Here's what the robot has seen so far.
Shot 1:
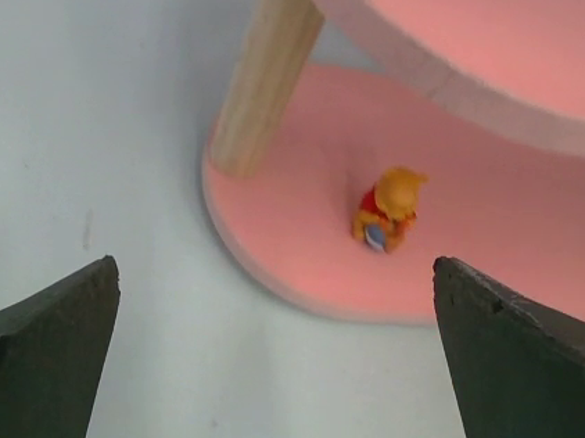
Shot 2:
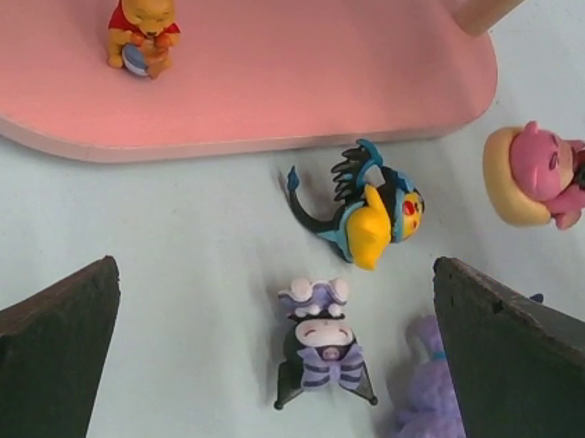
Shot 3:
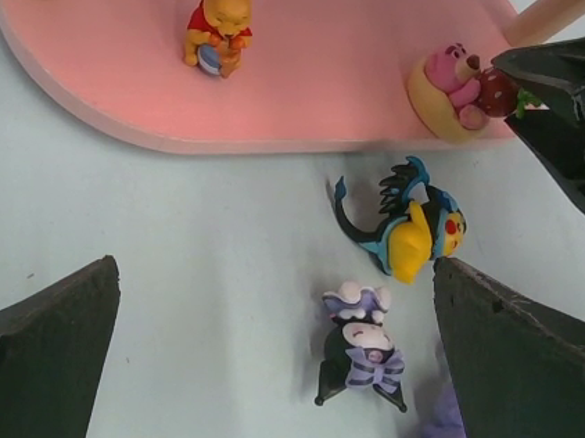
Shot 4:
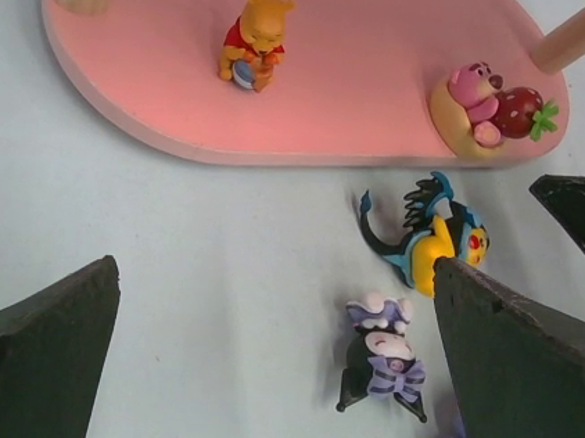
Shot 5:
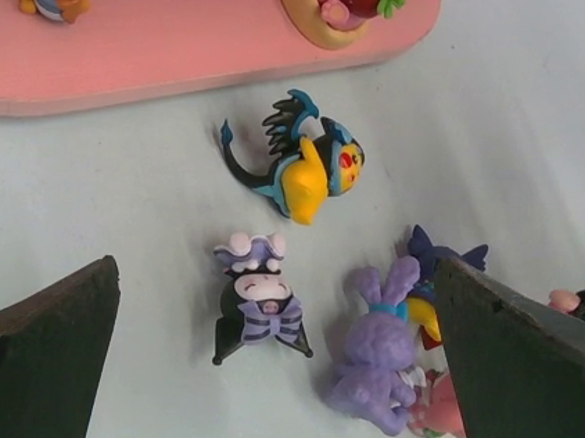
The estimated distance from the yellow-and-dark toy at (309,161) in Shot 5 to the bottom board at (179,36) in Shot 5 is 93 mm.
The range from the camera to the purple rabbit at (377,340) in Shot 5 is 273 mm.
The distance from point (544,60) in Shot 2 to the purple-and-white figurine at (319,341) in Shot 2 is 411 mm.
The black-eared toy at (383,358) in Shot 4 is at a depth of 270 mm.
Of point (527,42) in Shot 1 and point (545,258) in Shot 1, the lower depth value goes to point (527,42) in Shot 1.
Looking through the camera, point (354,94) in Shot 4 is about 328 mm away.
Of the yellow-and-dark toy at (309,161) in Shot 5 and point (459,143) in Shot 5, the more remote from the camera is point (459,143) in Shot 5.
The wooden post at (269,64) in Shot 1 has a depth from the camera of 236 mm.
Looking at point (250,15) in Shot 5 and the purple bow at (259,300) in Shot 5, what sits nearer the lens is the purple bow at (259,300) in Shot 5.
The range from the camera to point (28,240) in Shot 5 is 237 mm.
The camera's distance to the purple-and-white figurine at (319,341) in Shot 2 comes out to 257 mm.
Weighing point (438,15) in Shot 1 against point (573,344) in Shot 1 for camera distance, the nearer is point (573,344) in Shot 1.
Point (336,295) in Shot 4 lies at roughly 307 mm from the camera.
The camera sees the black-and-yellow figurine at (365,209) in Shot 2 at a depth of 297 mm.
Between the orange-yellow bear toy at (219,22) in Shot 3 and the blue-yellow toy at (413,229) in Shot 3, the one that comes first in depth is the orange-yellow bear toy.
